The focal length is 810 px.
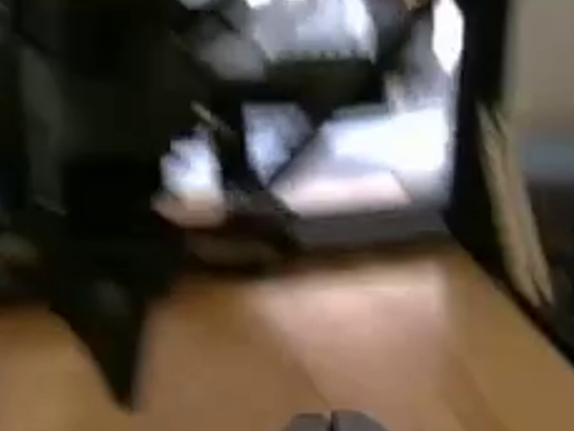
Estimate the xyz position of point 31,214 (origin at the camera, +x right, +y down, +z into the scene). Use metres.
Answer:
(-0.122, 0.000, 0.383)

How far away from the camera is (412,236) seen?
2.354 ft

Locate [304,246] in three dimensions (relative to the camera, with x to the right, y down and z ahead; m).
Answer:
(0.015, 0.029, 0.717)

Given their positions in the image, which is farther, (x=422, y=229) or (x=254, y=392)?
(x=422, y=229)

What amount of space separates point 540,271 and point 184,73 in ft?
1.21

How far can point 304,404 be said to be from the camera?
51.6 centimetres

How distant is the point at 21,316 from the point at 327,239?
0.27 m

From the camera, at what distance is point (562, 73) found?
29.75 inches

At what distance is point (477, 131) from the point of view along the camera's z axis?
675mm

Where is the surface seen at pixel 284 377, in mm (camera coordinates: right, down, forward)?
(-2, 110, 545)

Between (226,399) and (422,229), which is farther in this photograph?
(422,229)

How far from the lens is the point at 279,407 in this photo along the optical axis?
513 millimetres

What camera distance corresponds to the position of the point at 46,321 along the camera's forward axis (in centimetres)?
62.7

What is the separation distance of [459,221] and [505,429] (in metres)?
0.26

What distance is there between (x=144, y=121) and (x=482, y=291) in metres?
0.37

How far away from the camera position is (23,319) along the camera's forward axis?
63.3 centimetres

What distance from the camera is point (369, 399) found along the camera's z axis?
51.7 centimetres

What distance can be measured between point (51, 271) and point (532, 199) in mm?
413

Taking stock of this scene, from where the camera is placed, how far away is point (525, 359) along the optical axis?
557mm

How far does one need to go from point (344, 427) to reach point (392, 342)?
495 millimetres
